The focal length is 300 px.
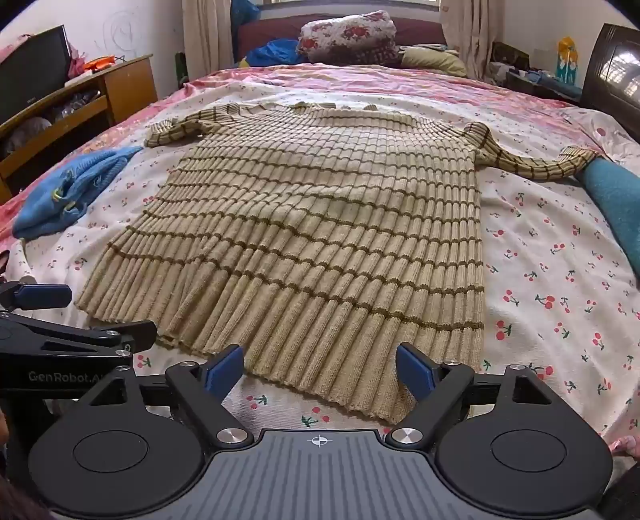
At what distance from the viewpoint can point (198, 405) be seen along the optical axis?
66 millimetres

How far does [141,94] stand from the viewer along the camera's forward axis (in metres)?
1.125

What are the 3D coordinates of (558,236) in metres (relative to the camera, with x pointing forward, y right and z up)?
(0.237, 0.246, 0.042)

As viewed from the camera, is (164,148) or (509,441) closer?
(509,441)

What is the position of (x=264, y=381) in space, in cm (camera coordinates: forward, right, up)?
(16.1, -3.2, -6.0)

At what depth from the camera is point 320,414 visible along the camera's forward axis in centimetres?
14.8

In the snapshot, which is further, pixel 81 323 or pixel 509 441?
pixel 81 323

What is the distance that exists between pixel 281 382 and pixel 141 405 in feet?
0.338

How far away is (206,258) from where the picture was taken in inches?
8.34

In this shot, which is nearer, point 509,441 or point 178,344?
point 509,441

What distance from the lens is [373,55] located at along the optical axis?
1392mm

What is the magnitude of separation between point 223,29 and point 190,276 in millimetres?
2444

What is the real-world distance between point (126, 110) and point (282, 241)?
1.487 m

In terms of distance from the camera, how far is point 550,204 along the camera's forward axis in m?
0.266

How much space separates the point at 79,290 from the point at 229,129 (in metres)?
0.311

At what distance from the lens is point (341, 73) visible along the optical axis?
826 millimetres

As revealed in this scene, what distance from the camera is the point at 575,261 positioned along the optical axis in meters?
0.215
